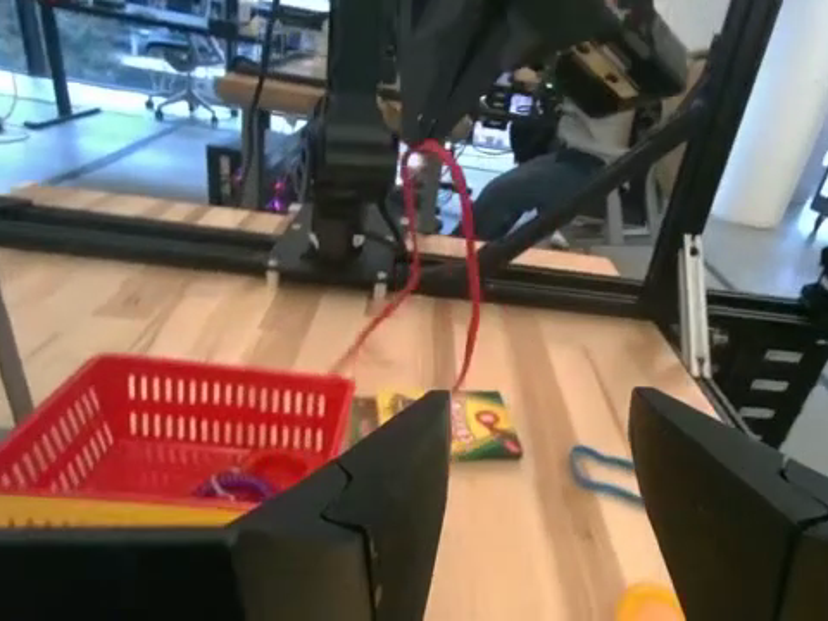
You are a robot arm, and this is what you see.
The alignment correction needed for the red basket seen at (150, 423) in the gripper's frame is 22 cm to the left and 12 cm down.
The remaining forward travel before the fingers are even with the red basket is 20 cm.
